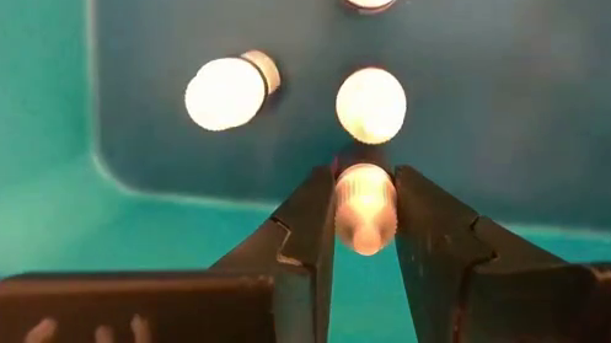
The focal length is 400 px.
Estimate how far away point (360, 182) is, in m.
0.094
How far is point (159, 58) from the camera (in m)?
0.135
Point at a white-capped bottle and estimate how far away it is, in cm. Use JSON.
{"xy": [364, 204], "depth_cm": 8.9}
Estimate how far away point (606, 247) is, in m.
0.138
